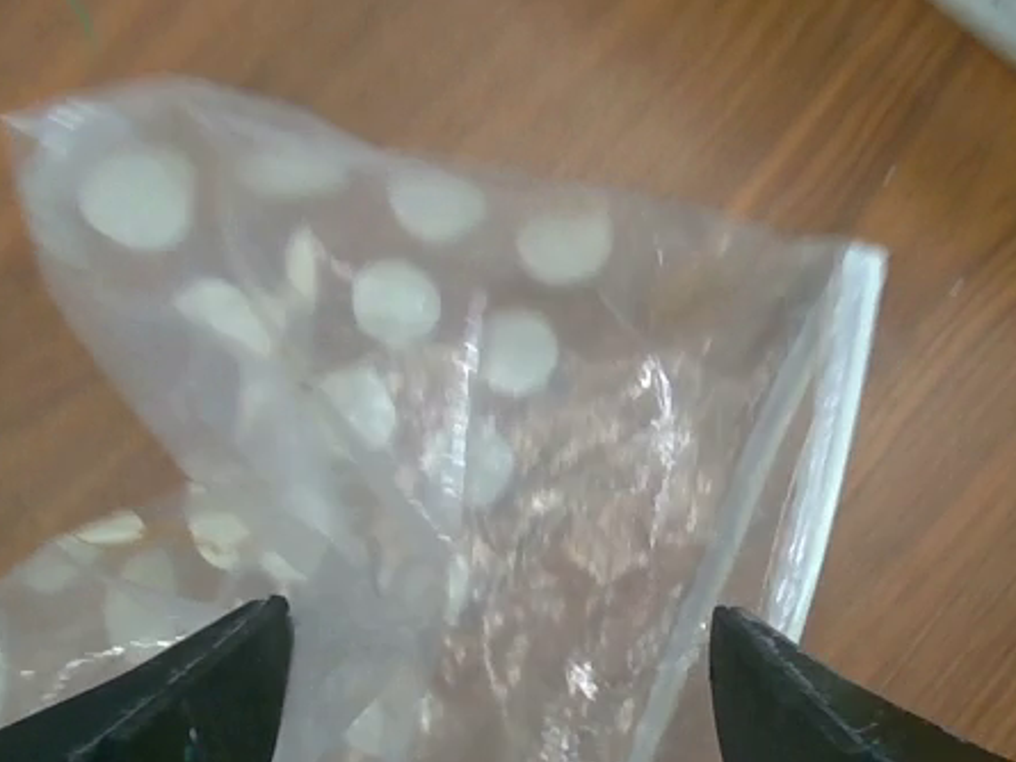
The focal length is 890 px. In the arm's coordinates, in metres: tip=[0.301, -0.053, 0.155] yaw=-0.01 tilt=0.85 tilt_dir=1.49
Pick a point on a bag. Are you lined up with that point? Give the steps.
Bag: at (510, 423)
Where the gripper would land if lowered straight down: (480, 551)
Offset right in the image ≈ 0.011 m
Offset up in the image ≈ 0.043 m
Image right, in the arm's axes = (cos(yaw), sin(yaw)) = (cos(-0.01), sin(-0.01)) = (1.000, -0.010)
Image up, in the arm's axes = (-sin(yaw), cos(yaw)) = (0.010, 1.000)
Move = offset right × image right + offset up × image up = 0.011 × (1.000, -0.010) + 0.043 × (0.010, 1.000) = (0.011, 0.043) m
New position = tip + move = (0.301, -0.053) + (0.011, 0.043) = (0.312, -0.010) m
Length of the move = √(0.011² + 0.043²) = 0.044 m
Lined up (within 0.02 m)? 0.044 ≥ 0.02, so no
